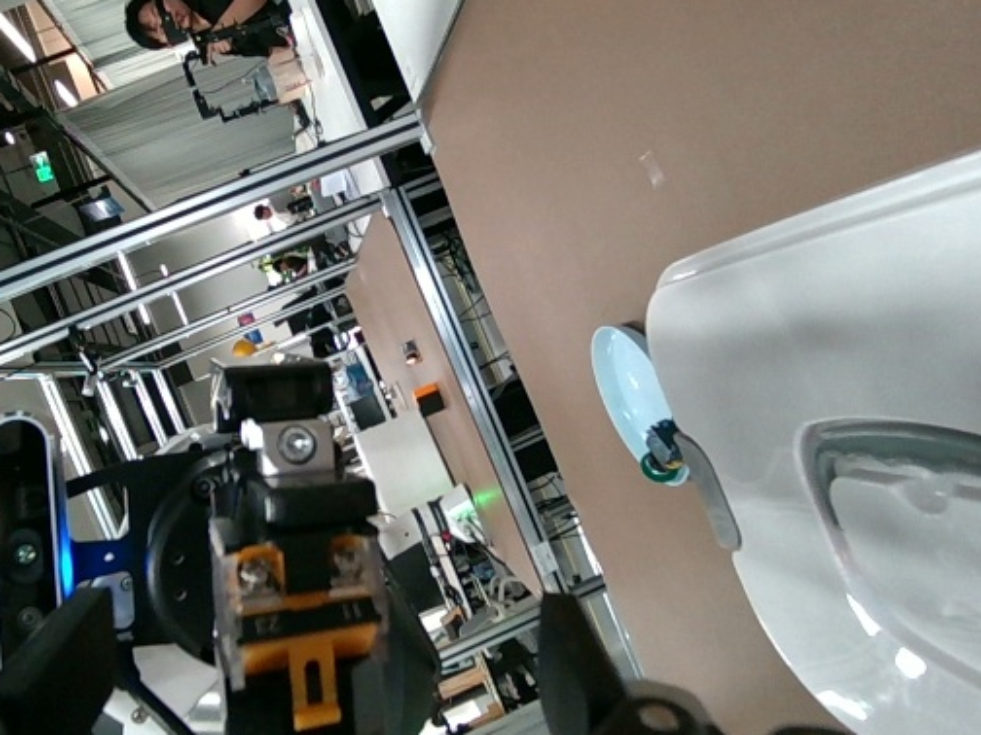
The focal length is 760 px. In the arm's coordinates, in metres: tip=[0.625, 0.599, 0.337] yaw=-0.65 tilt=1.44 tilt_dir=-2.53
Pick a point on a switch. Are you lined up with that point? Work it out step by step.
Switch: at (302, 619)
Going straight down, the gripper lands at: (333, 611)
Error right in the image: about -0.001 m
Error up in the image: about 0.005 m
Image right, in the arm's axes = (cos(yaw), sin(yaw)) = (cos(-0.65), sin(-0.65)) = (0.796, -0.605)
Image up, in the arm's axes = (-sin(yaw), cos(yaw)) = (0.605, 0.796)
Move = error right * image right + error up * image up = -0.001 * (0.796, -0.605) + 0.005 * (0.605, 0.796) = (0.002, 0.005) m
Goal = tip + move = (0.625, 0.599) + (0.002, 0.005) = (0.627, 0.604) m
Distance to move = sqrt(0.002^2 + 0.005^2) = 0.005 m
Lined up (within 0.02 m)? 0.005 < 0.02, so yes
